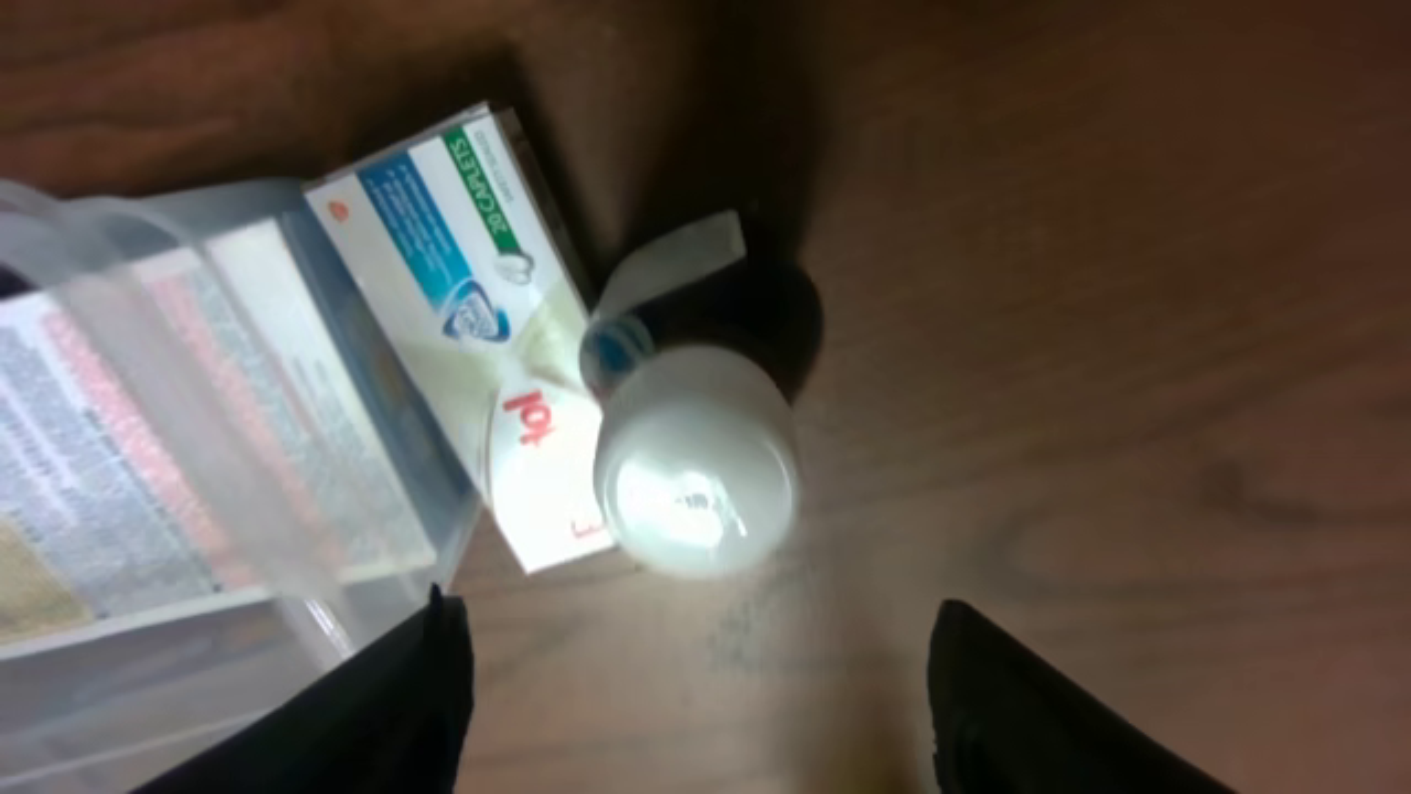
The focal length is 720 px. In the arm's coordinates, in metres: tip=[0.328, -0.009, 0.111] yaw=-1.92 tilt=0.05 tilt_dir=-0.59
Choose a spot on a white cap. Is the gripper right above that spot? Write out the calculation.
White cap: pixel (697, 462)
Going straight down, the gripper lands at: (697, 595)
Offset right in the image ~ 0.000 m
Offset up in the image ~ 0.023 m
Image right, in the arm's axes = (cos(yaw), sin(yaw)) = (cos(-1.92), sin(-1.92)) = (-0.342, -0.940)
Image up, in the arm's axes = (-sin(yaw), cos(yaw)) = (0.940, -0.342)
Move = offset right * image right + offset up * image up = 0.000 * (-0.342, -0.940) + 0.023 * (0.940, -0.342) = (0.022, -0.008) m
Target = tip + move = (0.328, -0.009) + (0.022, -0.008) = (0.350, -0.017) m
Length of the move = sqrt(0.022**2 + (-0.008)**2) = 0.023 m
Lined up (within 0.02 m)? 0.023 >= 0.02, so no
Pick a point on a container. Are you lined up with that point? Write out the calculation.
Container: pixel (243, 506)
Going straight down, the gripper lands at: (697, 595)
Offset right in the image ~ -0.127 m
Offset up in the image ~ -0.036 m, ignoring height (the point only appears above the landing spot because of the viewpoint)
Image right, in the arm's axes = (cos(yaw), sin(yaw)) = (cos(-1.92), sin(-1.92)) = (-0.342, -0.940)
Image up, in the arm's axes = (-sin(yaw), cos(yaw)) = (0.940, -0.342)
Move = offset right * image right + offset up * image up = -0.127 * (-0.342, -0.940) + (-0.036) * (0.940, -0.342) = (0.010, 0.132) m
Target = tip + move = (0.328, -0.009) + (0.010, 0.132) = (0.338, 0.123) m
Length of the move = sqrt(0.010**2 + 0.132**2) = 0.132 m
Lined up (within 0.02 m)? 0.132 >= 0.02, so no
